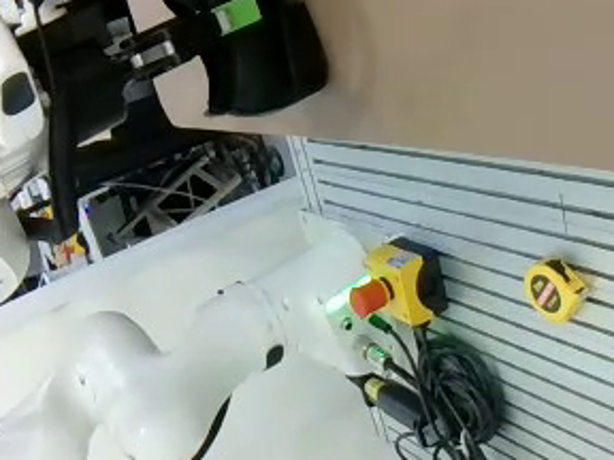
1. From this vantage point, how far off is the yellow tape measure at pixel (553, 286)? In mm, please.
714 millimetres
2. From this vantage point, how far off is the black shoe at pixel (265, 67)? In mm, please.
591 millimetres
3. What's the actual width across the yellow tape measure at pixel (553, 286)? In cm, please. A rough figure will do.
6 centimetres
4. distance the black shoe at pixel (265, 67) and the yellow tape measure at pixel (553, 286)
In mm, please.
327 millimetres
